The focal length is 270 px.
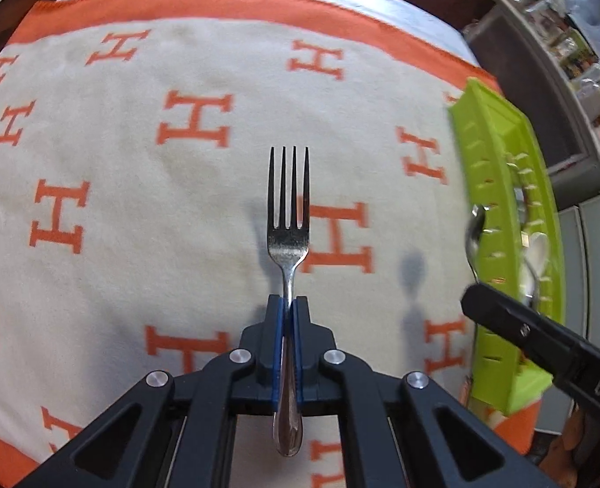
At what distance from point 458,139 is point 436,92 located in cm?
6.4

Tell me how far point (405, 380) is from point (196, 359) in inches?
3.83

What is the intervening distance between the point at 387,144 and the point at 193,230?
0.458 feet

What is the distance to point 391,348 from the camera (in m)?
0.147

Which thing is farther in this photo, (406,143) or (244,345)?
(406,143)

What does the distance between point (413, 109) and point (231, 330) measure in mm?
212

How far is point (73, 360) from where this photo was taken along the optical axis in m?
0.096

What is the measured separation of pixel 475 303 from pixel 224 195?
136 millimetres

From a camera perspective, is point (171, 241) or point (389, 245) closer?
point (171, 241)

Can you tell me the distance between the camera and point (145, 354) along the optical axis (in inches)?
4.33

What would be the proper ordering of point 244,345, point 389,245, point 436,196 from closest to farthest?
point 244,345, point 389,245, point 436,196

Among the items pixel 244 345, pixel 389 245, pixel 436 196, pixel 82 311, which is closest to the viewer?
pixel 244 345

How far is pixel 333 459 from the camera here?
124mm

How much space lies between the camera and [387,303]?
0.496 ft

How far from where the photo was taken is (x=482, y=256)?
163 mm

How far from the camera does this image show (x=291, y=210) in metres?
0.127

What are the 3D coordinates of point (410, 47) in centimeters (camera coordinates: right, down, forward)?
(12.5, -21.2, 22.1)

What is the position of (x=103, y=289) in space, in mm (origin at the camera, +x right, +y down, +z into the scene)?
(-98, 24, 109)

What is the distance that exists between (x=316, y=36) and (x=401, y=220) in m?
0.169

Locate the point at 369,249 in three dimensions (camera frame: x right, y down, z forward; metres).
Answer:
(0.041, 0.004, 0.154)

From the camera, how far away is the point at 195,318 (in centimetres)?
12.1

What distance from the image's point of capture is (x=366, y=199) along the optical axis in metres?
0.160

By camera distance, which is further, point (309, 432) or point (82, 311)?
point (309, 432)
